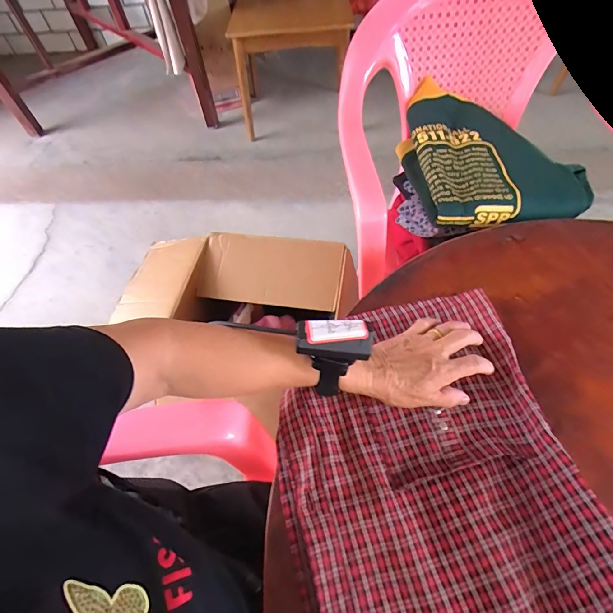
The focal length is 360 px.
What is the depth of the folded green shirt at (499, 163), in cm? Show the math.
Edges: (407, 103), (587, 210)
Actual size ~ 36.9 cm
Size in pixels = sqrt((587 - 407)**2 + (210 - 103)**2) = 209 px
Depth = focal length * actual size / size in pixels = 360 * 36.9 / 209 = 63.6 cm
